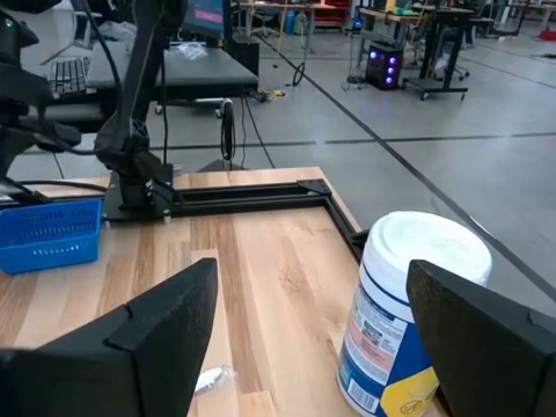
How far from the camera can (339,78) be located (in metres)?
5.087

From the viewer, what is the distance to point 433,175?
9.429ft

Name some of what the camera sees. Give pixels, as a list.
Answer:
- white canister (407,313)

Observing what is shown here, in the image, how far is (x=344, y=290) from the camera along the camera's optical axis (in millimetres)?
575

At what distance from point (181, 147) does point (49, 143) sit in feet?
8.753

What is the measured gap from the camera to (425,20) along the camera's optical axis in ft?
13.998

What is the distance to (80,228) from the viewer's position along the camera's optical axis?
2.183 feet

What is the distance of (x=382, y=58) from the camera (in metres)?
4.628

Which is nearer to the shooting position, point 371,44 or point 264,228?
point 264,228

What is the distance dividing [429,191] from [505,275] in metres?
0.835

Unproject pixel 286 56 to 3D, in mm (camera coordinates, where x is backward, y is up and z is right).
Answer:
(-5684, 2306, 131)

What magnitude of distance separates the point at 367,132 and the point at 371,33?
2.791 metres

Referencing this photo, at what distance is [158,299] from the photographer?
77mm

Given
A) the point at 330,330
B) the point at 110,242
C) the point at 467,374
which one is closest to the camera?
the point at 467,374

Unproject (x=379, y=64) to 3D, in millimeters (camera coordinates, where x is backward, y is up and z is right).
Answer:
(-4681, 1800, 1265)

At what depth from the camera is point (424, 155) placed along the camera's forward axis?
3.148m

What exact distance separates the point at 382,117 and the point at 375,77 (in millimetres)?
1169

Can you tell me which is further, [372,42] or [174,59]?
[372,42]
